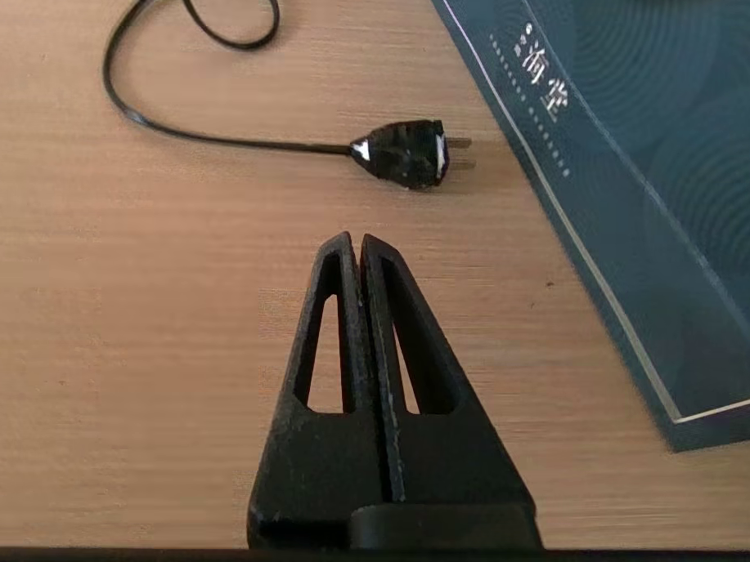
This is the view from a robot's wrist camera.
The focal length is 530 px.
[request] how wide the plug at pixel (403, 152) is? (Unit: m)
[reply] 0.036 m
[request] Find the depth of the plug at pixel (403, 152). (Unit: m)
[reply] 0.231 m
